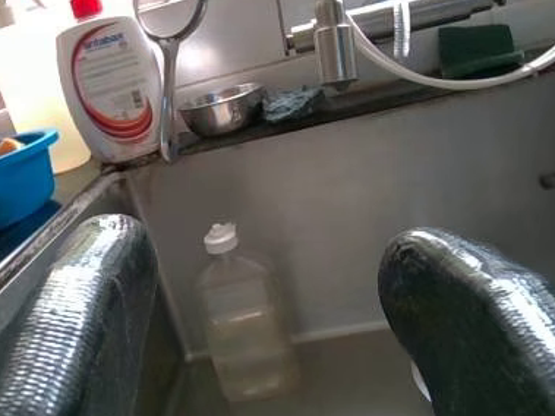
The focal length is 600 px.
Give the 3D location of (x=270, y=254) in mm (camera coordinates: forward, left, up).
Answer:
(575, 6, -46)

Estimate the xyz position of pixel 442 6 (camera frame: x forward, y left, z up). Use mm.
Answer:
(506, -142, 172)

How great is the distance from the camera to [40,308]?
65mm

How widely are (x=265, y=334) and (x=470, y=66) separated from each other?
0.298 m

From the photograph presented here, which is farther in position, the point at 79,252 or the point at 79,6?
the point at 79,6

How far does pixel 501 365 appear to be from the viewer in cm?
6.8

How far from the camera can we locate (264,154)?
54.2 cm

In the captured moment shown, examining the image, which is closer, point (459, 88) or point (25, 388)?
point (25, 388)

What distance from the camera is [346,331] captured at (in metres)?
0.600

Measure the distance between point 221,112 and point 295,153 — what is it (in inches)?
3.03

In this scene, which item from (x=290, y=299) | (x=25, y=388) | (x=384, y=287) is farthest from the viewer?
(x=290, y=299)

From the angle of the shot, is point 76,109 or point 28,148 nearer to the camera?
point 28,148

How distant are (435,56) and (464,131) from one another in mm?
79

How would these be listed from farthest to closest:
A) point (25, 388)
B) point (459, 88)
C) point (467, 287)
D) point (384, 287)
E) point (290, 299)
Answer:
1. point (290, 299)
2. point (459, 88)
3. point (384, 287)
4. point (467, 287)
5. point (25, 388)

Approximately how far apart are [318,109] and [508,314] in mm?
475

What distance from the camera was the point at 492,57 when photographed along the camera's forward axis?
0.510 m

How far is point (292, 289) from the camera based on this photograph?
1.923 ft

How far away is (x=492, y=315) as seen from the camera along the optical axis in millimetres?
70

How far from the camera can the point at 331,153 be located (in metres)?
0.537

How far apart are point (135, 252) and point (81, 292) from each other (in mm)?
21

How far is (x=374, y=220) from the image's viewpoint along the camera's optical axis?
556 mm

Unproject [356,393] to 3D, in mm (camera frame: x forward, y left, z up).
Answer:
(519, -71, -165)
